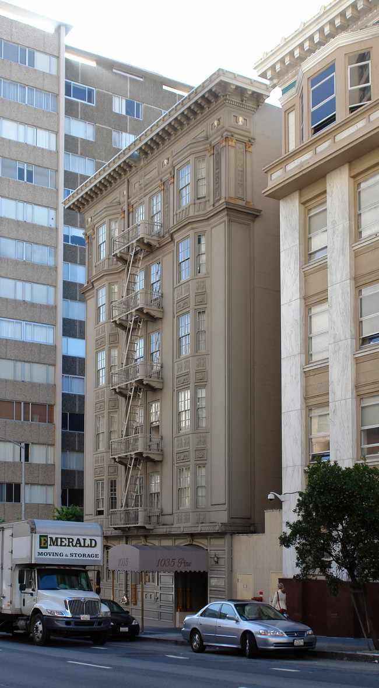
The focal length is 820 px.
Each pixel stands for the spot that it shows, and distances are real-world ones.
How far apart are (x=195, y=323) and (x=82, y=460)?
93.2 feet

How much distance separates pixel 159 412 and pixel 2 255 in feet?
86.1

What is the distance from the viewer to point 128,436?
38.8 metres

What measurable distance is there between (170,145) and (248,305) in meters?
9.67

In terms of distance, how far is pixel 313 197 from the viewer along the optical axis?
2978cm

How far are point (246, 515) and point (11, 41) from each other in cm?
4434

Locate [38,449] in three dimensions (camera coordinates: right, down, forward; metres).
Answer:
(-10.73, 7.54, 58.44)

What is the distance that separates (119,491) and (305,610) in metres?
15.7

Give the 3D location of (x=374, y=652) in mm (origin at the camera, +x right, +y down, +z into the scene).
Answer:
(4441, 7407, 19688)

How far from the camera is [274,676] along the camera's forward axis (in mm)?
15906

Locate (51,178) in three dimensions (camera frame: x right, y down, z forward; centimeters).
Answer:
(-1049, -1258, 6244)

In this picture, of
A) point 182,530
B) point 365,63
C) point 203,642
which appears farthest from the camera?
point 182,530

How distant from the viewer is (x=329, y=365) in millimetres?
27641

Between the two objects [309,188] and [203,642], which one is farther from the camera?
[309,188]

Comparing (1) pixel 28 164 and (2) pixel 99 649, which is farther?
(1) pixel 28 164

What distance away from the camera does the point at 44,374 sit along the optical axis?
196ft

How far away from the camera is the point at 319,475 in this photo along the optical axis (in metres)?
20.7

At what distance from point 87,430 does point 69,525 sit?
70.4 feet

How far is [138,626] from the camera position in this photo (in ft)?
90.7

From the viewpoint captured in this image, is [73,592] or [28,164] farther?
[28,164]

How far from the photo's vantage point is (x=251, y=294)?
35.0m

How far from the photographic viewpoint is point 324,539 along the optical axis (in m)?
20.6

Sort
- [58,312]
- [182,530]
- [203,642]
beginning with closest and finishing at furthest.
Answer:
[203,642], [182,530], [58,312]
